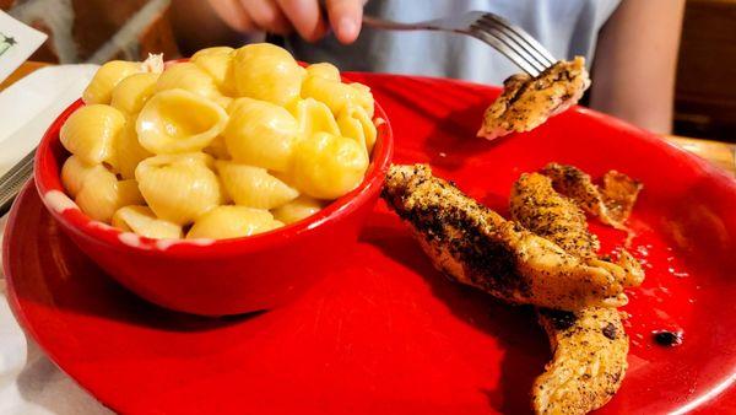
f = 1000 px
Query: What would a ruler say the chicken tender piece @ (496,248) is, lengthwise?
Result: Roughly 9.6 cm.
Query: Measure the pasta shell @ (232,222) for me, longest side.
Result: Roughly 3.0 cm.
Query: Planning a pinch grasp: is the chicken tender piece @ (496,248) narrower than the 5 cm finger gap?
Result: Yes.
